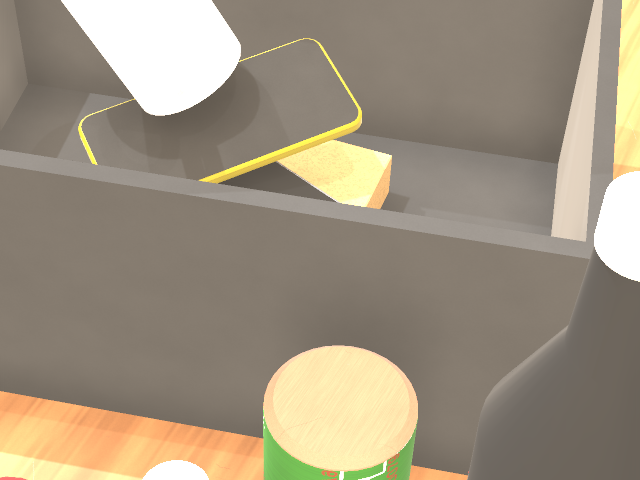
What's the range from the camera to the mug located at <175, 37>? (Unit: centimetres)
68.6
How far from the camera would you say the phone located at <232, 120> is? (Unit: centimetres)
73.5
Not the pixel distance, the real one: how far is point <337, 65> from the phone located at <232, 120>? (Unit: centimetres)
10.5
